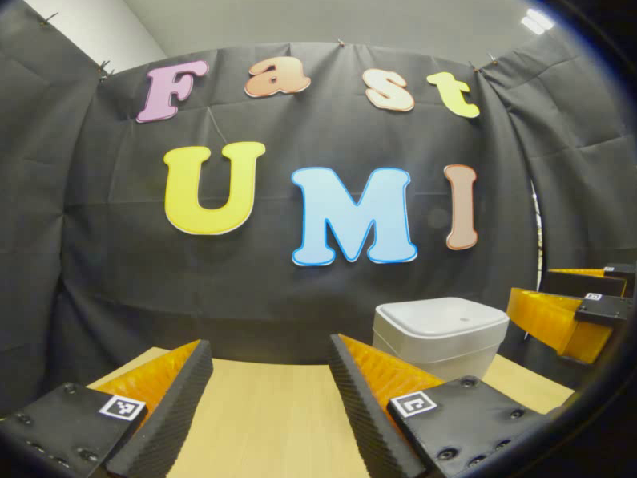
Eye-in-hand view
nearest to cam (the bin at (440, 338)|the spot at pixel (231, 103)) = bin at (440, 338)
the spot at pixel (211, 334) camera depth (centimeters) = 75.3
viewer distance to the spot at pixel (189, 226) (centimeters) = 76.0
